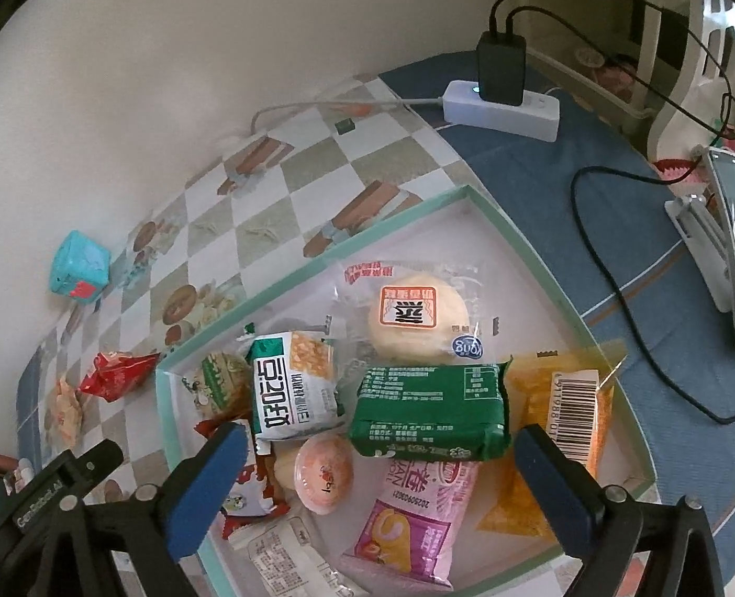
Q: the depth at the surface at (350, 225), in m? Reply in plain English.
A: The camera sees the surface at (350, 225) at a depth of 0.262 metres.
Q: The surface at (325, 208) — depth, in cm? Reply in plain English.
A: The depth of the surface at (325, 208) is 27.9 centimetres.
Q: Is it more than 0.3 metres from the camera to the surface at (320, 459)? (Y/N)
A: N
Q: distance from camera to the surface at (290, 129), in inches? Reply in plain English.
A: The surface at (290, 129) sits 13.7 inches from the camera.
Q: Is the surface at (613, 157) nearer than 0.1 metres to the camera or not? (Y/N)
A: N
